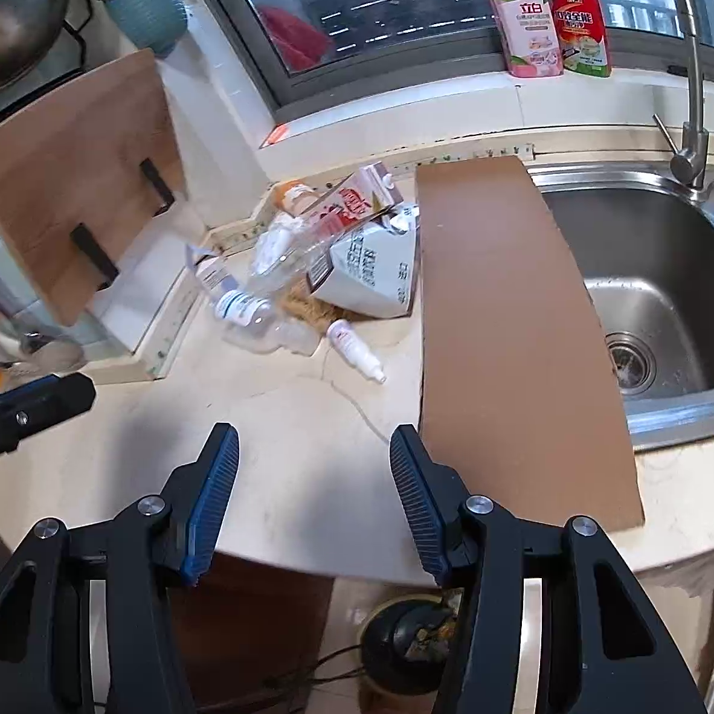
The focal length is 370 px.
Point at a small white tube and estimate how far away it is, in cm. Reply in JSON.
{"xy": [355, 350], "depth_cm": 40.9}
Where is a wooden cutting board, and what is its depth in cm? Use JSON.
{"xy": [74, 183], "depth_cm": 38.5}
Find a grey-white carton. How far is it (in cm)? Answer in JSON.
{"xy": [370, 273], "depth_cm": 40.7}
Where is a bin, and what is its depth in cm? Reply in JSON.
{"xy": [409, 624], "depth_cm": 71.0}
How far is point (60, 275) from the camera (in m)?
0.40
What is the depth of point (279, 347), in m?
0.49
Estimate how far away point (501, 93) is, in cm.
50.2
